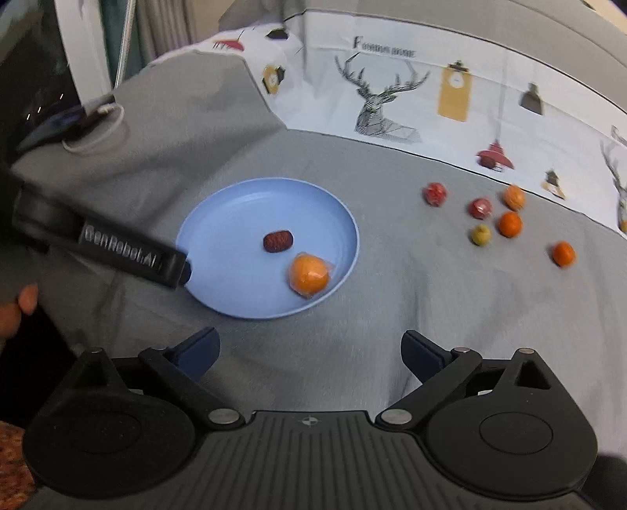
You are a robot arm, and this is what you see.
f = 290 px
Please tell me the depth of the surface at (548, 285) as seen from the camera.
288 mm

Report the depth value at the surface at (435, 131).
485 mm

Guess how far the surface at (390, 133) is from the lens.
492 mm

